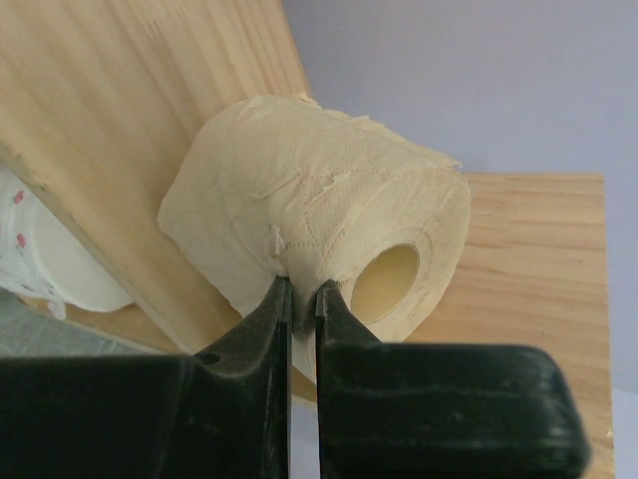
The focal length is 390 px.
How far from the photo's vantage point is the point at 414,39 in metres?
0.312

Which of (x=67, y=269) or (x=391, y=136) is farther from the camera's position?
(x=67, y=269)

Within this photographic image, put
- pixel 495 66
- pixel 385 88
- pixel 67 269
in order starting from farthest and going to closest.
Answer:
pixel 385 88 > pixel 495 66 > pixel 67 269

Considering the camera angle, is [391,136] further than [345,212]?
Yes

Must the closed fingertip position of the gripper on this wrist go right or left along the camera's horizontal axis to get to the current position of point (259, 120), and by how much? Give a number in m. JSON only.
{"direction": "left", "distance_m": 0.025}

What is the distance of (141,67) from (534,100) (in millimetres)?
284

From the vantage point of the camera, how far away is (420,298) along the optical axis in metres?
0.189

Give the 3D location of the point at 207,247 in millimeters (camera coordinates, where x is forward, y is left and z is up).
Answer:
(166, 50, -5)

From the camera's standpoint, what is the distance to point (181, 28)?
0.201 metres

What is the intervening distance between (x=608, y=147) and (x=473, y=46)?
0.451 feet

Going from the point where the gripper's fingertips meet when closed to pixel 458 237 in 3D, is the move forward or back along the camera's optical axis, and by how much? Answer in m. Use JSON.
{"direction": "forward", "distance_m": 0.031}

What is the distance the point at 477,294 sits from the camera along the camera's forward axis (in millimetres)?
218

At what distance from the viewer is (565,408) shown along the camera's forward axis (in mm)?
32

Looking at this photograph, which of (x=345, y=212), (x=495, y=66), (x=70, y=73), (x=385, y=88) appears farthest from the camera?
(x=385, y=88)

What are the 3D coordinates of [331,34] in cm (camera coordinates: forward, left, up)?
(33.7, -0.4, 17.5)

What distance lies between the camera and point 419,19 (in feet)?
0.986

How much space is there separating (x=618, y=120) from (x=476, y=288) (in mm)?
198

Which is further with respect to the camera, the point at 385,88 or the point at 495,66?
the point at 385,88

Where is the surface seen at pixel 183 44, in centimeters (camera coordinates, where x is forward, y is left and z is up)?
(20.3, 7.4, 10.0)

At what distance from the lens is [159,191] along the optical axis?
0.648 feet

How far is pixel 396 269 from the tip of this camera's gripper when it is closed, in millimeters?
42

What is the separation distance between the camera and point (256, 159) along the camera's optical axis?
15.0 cm

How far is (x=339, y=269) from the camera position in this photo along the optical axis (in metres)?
0.135

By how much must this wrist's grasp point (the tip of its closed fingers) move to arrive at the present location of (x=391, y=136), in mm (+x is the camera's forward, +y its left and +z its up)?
(11, -30, 58)

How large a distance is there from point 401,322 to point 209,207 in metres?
0.104

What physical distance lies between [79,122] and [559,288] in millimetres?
242

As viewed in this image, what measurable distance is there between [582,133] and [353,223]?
0.923 ft
